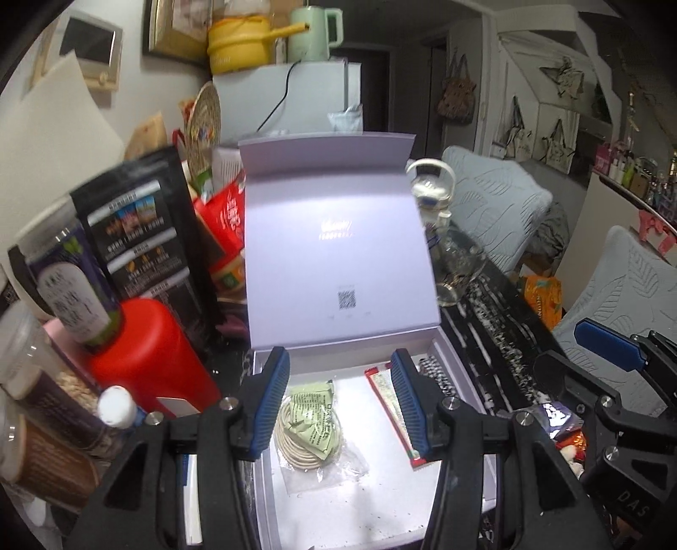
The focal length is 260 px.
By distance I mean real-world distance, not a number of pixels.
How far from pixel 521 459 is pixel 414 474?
22.3 centimetres

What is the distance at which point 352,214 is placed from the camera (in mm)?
313

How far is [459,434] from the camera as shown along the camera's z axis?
6.0 centimetres

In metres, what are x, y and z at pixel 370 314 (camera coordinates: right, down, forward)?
(0.038, 0.033, 0.291)

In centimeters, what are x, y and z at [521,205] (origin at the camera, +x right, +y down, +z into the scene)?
(42.2, -18.4, 46.4)

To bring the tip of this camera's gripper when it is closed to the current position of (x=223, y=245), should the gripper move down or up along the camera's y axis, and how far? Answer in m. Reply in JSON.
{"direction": "up", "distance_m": 0.082}

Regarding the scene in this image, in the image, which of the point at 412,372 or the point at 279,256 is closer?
the point at 412,372

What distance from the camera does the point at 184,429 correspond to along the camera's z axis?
65 millimetres

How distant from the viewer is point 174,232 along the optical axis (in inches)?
9.12

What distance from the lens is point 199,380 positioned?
0.220 m

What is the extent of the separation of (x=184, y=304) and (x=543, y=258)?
6.856 feet

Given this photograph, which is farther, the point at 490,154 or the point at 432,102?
the point at 432,102

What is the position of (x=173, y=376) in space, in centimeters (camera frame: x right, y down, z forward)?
(-13.7, 7.6, 17.6)

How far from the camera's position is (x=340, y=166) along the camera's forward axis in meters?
0.326

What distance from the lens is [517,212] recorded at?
1.556ft

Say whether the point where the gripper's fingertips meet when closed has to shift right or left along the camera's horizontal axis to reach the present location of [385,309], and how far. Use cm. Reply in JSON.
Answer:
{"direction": "right", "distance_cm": 5.5}

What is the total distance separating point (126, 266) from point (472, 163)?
0.847 meters

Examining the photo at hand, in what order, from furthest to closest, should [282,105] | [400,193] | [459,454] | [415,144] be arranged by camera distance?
1. [415,144]
2. [282,105]
3. [400,193]
4. [459,454]

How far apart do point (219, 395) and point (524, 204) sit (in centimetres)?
67.1

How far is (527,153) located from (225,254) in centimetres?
229.6

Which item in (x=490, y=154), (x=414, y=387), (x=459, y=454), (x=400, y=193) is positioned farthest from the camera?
(x=490, y=154)

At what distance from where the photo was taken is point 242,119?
713 millimetres

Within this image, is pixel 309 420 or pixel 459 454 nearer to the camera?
pixel 459 454

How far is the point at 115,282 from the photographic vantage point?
191 millimetres

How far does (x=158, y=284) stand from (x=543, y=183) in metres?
2.524

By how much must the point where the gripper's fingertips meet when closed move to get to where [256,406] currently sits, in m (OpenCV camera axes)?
(-0.027, 0.006, -0.053)

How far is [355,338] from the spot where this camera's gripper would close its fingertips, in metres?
0.158
